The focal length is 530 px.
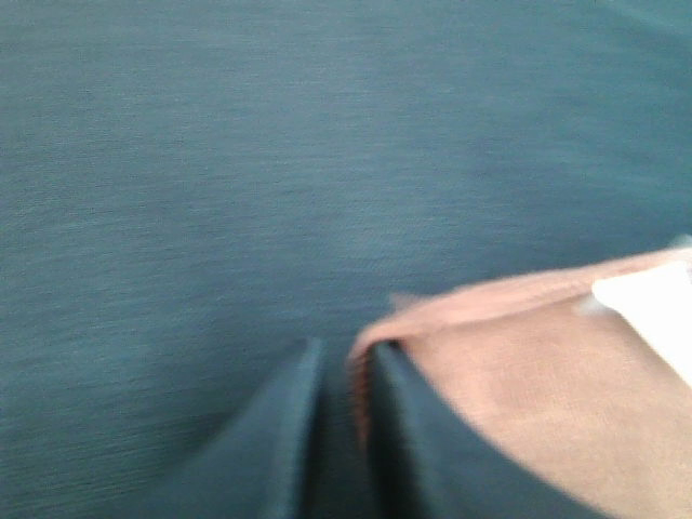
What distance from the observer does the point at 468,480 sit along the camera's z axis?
2.62 inches

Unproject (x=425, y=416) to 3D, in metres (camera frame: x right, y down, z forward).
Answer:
(0.013, 0.028, 0.084)

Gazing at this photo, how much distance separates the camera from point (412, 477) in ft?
0.22

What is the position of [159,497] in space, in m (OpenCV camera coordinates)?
(-0.021, 0.030, 0.062)

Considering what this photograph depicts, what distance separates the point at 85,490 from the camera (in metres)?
0.13

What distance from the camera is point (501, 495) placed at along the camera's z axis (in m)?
0.06

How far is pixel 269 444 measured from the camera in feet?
0.25

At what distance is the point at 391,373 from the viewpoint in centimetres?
9.7

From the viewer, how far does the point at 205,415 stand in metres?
0.15

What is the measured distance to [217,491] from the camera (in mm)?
63

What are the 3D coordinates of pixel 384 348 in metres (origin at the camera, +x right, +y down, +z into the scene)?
(0.008, 0.023, 0.108)

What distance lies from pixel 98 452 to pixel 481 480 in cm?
11.1

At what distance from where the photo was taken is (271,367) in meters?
0.16
